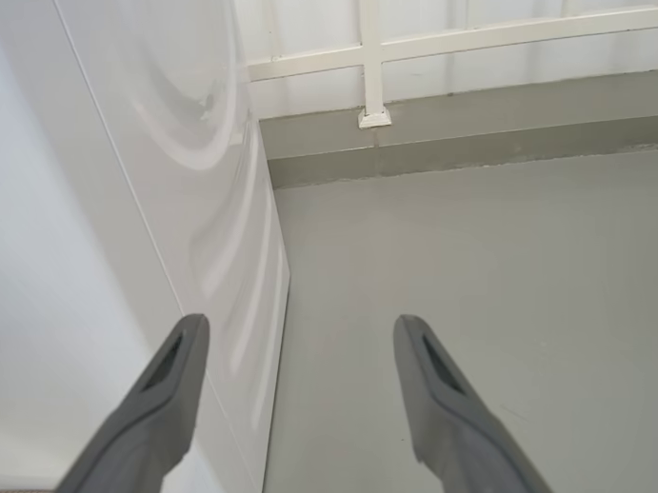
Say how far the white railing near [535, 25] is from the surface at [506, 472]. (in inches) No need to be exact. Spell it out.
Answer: Forty-three inches
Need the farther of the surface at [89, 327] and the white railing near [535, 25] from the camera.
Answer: The white railing near [535, 25]
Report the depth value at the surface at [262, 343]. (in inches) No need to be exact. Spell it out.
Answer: Twenty-one inches
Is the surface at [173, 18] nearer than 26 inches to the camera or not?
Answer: Yes
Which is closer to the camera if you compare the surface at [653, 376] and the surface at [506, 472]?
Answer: The surface at [506, 472]
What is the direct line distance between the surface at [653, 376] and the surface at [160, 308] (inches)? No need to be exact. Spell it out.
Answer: Twenty-two inches
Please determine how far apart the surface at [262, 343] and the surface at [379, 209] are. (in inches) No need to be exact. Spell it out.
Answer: Seventeen inches
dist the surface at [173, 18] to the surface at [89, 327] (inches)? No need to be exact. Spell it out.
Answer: Nine inches
